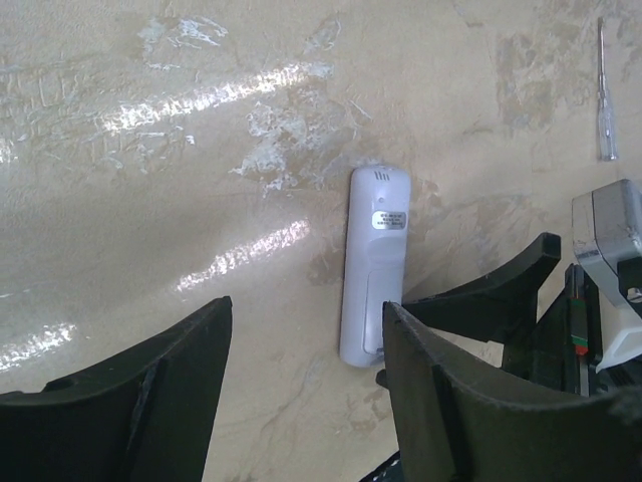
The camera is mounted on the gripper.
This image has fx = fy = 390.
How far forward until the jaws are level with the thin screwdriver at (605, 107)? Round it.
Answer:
28 centimetres
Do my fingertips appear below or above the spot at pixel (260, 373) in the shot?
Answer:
above
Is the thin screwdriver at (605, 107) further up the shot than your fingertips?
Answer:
yes
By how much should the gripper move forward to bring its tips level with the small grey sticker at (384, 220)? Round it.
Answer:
11 centimetres
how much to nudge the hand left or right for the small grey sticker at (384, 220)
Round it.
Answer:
5 centimetres to the right
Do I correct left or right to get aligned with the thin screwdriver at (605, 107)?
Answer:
right
